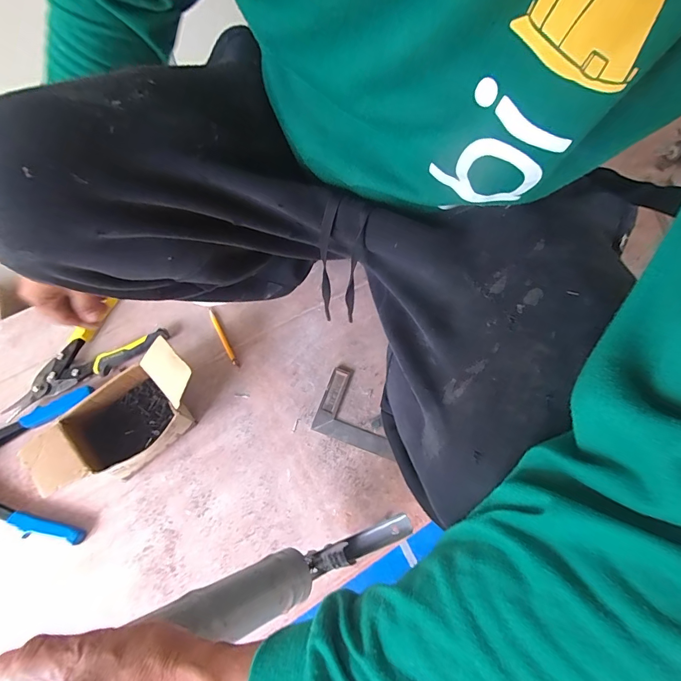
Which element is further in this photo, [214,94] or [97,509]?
[97,509]

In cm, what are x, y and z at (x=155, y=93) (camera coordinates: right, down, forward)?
(-13.5, -18.1, 28.3)

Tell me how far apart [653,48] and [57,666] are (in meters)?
0.429

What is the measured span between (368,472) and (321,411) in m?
0.110

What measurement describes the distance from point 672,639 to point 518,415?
9.7cm

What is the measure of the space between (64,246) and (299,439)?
39.5 cm

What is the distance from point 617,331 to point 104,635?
34.8cm

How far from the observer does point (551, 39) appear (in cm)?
17.7

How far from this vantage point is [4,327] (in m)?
0.625

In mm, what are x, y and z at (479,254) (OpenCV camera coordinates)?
(97, -60, 269)

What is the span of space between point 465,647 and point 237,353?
521 millimetres

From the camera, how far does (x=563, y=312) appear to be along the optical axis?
0.752 feet

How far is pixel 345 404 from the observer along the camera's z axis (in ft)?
1.944

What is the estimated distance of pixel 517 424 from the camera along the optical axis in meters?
0.199

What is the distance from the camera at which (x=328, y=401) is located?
0.588m

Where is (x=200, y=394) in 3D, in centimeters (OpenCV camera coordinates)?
(-21.2, 8.1, 58.8)

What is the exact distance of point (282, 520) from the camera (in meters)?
0.526

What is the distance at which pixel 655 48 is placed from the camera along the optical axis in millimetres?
144

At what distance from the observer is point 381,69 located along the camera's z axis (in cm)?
22.7

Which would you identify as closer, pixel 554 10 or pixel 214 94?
pixel 554 10

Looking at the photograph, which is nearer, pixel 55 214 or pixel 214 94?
pixel 55 214

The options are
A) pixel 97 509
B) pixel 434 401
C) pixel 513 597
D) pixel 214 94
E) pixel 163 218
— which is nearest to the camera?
pixel 513 597

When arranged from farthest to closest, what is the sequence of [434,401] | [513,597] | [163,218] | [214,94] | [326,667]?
[214,94] → [163,218] → [434,401] → [326,667] → [513,597]
